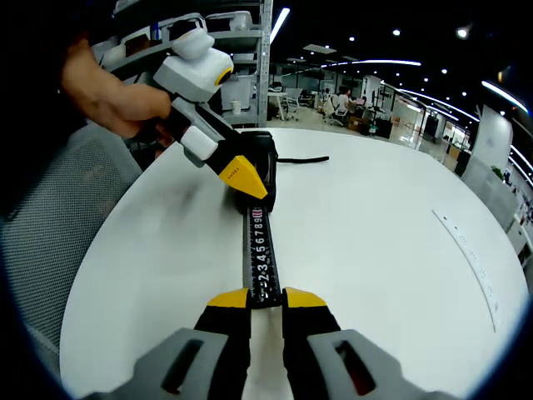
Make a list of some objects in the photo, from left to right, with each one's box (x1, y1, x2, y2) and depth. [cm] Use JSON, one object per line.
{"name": "gray metal shelf", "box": [222, 99, 258, 125], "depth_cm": 90.4}
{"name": "white paper cup", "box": [231, 101, 242, 115], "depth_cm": 96.1}
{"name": "white office chair", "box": [283, 88, 303, 121], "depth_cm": 401.3}
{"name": "white office chair", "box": [325, 94, 348, 127], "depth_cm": 415.8}
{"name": "cardboard box", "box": [348, 117, 366, 132], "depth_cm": 389.6}

